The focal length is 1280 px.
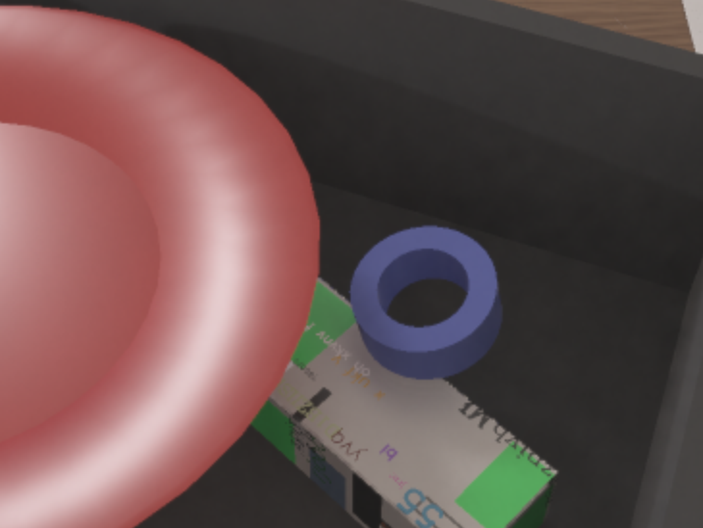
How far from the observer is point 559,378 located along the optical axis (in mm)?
492

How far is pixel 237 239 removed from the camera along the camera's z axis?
412 mm

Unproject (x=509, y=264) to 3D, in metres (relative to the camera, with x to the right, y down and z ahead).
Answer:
(0.064, 0.000, 0.523)

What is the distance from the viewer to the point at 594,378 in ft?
1.615

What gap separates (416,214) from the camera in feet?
1.763

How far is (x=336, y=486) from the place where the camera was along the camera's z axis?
0.452m

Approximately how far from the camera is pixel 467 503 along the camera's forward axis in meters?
0.422

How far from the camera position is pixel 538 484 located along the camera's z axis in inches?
16.77

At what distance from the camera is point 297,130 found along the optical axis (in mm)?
524

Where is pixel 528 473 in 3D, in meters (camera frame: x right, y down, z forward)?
(0.059, 0.069, 0.428)

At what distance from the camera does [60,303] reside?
405 mm

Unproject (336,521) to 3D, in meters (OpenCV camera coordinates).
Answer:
(-0.005, 0.090, 0.458)
